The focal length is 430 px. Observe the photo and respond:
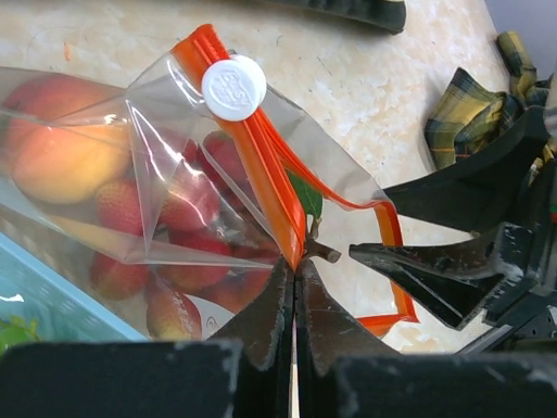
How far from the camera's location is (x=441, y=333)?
43.3cm

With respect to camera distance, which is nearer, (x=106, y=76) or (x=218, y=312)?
(x=218, y=312)

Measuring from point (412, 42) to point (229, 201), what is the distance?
1.366ft

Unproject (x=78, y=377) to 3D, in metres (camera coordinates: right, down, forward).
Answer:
(-0.016, 0.013, 0.033)

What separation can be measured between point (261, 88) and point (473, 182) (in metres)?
0.162

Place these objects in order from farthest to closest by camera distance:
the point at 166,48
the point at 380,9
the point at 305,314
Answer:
1. the point at 380,9
2. the point at 166,48
3. the point at 305,314

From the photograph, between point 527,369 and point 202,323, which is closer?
point 527,369

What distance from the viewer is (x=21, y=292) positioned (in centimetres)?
26.6

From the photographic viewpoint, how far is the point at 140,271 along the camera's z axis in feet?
0.822

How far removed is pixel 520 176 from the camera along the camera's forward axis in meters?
0.210

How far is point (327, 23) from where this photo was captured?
46.2 cm

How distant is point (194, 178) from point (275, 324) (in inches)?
5.89

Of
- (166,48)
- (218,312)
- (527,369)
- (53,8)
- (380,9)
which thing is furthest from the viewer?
(380,9)

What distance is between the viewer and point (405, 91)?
1.642 ft

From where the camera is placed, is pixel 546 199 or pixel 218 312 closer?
pixel 546 199

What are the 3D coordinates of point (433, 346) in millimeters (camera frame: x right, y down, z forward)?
(158, 141, 423)

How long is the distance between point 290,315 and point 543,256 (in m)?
0.121

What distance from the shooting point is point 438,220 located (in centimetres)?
27.1

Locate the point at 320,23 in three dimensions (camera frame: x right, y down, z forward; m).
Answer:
(0.046, -0.200, 0.457)

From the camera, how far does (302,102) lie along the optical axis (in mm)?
419

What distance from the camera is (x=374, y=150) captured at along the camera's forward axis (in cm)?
45.1

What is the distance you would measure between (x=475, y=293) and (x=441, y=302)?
0.031 m

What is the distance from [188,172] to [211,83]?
123 mm
